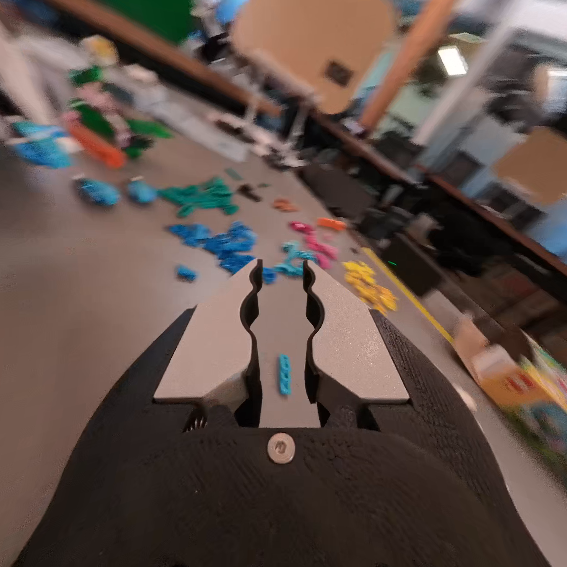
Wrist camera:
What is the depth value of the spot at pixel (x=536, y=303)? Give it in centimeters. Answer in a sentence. Along the camera's viewing axis, the spot at pixel (x=536, y=303) is 287.1 cm out.
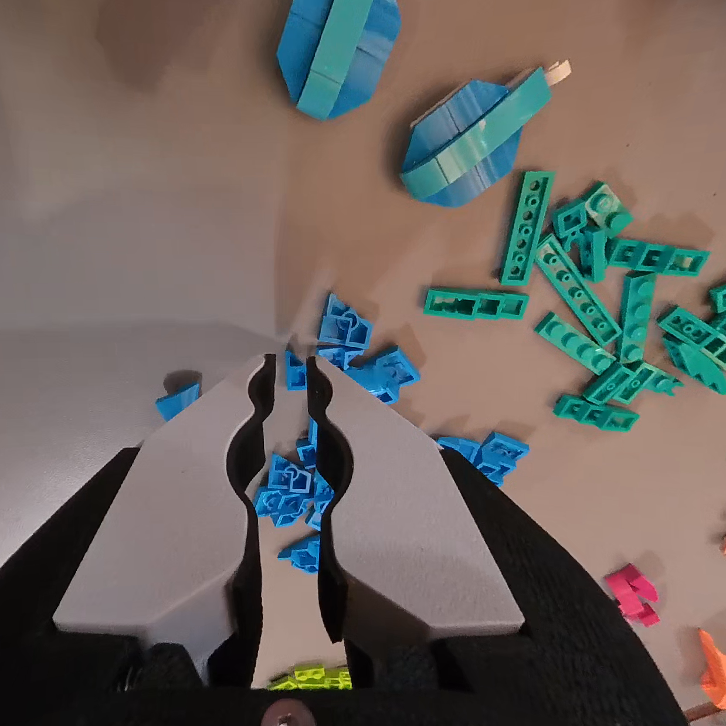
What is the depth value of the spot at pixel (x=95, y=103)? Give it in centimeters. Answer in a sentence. Along the camera's viewing axis, the spot at pixel (x=95, y=103) is 11.7 cm out.
